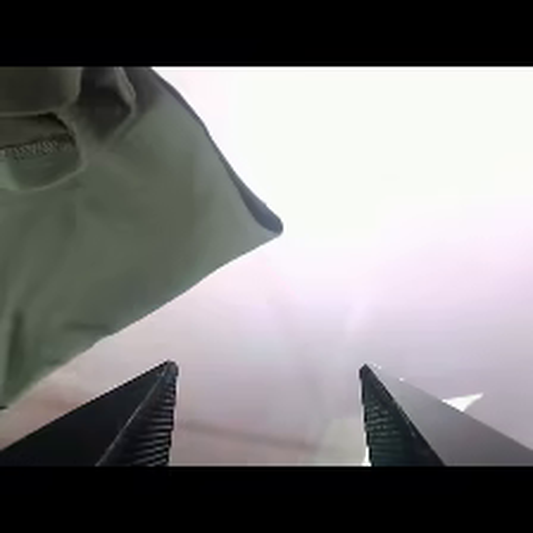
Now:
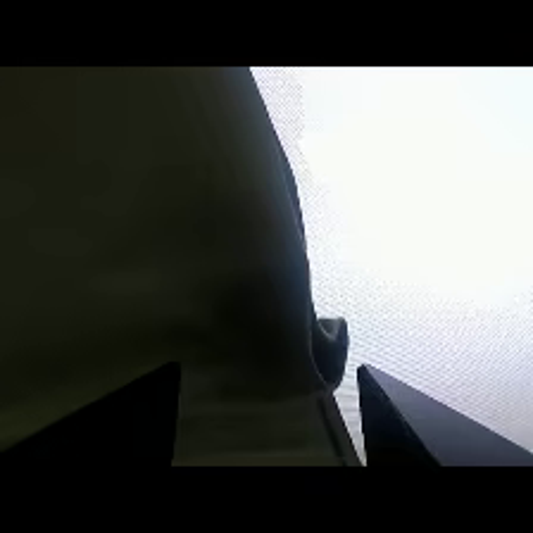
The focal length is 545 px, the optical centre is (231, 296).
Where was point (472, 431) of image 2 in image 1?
on the gripper
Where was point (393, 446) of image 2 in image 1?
on the gripper
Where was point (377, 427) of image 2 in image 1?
on the gripper
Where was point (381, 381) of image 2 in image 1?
on the gripper
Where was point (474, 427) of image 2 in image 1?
on the gripper
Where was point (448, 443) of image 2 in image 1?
on the gripper
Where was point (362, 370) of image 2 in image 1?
on the gripper
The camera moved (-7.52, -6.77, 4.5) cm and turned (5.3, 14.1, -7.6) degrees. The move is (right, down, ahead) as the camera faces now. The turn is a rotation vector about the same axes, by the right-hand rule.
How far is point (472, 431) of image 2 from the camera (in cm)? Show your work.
Match in image 1: it moves with the camera, so can't triangulate
Estimated depth ≈ 11.4 cm
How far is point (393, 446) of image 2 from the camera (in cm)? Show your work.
Match in image 1: it moves with the camera, so can't triangulate
Estimated depth ≈ 13.3 cm
